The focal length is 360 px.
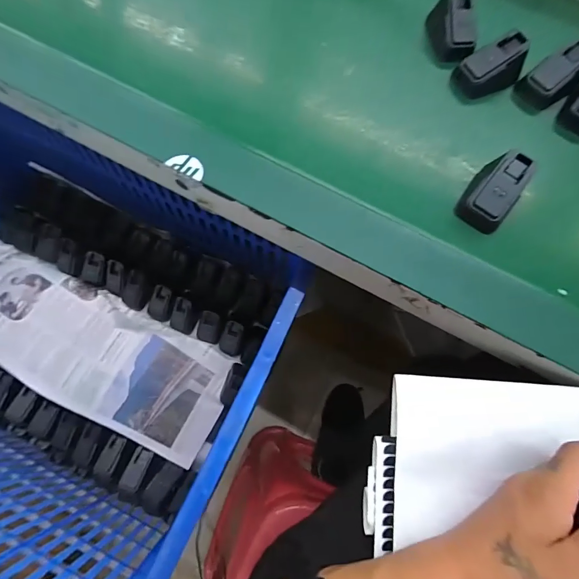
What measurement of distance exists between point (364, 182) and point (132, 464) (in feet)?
1.799

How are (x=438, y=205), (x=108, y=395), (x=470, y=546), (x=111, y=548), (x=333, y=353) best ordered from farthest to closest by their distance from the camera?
(x=333, y=353), (x=108, y=395), (x=111, y=548), (x=438, y=205), (x=470, y=546)

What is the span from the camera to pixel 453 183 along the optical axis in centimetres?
35.4

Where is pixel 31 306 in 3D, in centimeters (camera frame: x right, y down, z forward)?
(-42.2, 2.8, 59.0)

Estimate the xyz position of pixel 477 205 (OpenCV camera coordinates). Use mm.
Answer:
(169, -75, 325)

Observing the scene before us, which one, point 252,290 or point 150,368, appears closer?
point 150,368

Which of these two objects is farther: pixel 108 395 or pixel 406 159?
pixel 108 395

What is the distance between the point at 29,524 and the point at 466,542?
480 mm

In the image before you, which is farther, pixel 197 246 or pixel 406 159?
pixel 197 246

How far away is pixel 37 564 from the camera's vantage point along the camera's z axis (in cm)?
37.4

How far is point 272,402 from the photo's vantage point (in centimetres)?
102.4

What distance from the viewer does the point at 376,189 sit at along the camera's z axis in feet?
1.316

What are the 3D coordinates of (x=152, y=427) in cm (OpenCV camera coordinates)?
(-21.9, 22.0, 57.6)

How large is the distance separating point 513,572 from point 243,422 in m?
0.233

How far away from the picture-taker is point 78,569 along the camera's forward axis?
39.6 centimetres

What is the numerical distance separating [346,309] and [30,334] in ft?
2.419

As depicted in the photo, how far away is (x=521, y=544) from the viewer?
0.224 meters

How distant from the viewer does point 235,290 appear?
2.075 ft

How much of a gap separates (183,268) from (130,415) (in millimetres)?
251

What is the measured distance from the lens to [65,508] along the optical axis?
1.632ft

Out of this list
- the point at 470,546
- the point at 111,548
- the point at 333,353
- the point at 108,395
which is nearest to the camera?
the point at 470,546

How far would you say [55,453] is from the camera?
1.930ft

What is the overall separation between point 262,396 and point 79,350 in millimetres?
558
